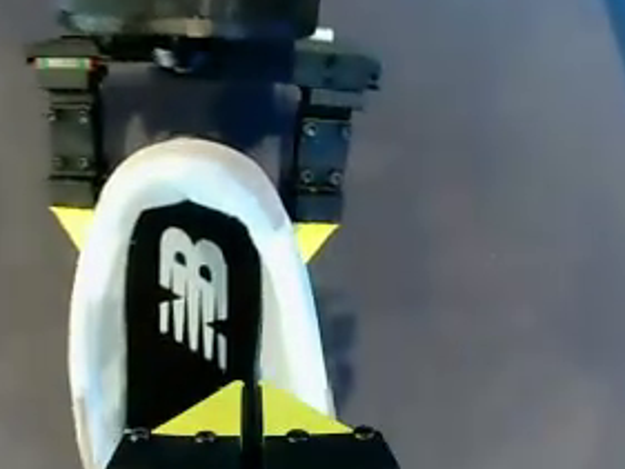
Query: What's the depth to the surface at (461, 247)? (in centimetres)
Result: roughly 26.4 cm
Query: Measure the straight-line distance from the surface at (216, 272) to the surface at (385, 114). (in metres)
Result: roughly 0.137 m
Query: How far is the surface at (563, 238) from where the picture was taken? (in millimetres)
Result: roughly 282 mm
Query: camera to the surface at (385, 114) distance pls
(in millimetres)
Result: roughly 264 mm
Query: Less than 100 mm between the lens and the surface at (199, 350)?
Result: no
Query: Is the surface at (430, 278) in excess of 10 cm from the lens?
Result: yes
